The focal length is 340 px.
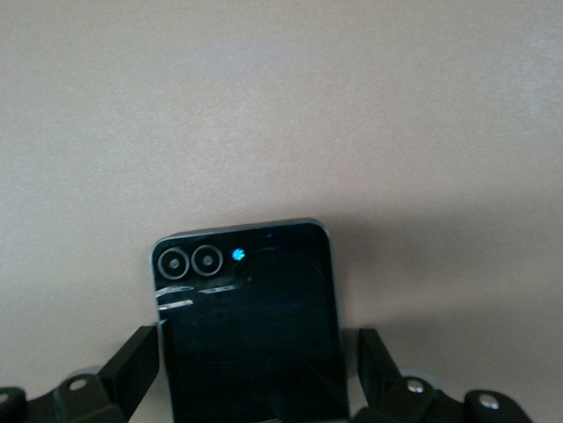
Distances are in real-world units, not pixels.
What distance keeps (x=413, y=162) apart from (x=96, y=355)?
0.530 ft

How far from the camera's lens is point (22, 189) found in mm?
147

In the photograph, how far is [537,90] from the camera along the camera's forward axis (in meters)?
0.140

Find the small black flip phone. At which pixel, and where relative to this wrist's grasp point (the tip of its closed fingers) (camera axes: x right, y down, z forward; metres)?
(247, 327), offset (-0.003, -0.015, -0.032)

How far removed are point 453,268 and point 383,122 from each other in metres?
0.069

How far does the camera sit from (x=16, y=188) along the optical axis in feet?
0.483

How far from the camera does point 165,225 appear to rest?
0.480ft

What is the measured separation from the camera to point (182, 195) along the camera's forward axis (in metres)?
0.146

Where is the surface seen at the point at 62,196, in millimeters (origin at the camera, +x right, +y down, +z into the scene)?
(-97, -7, 147)

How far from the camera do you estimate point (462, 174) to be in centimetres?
14.2

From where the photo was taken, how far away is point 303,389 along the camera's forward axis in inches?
5.27

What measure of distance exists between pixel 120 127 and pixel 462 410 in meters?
0.162

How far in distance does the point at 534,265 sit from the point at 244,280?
12.3 cm

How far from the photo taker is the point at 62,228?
14.8cm

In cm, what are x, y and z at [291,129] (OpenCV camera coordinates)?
(0.3, -3.5, 14.3)
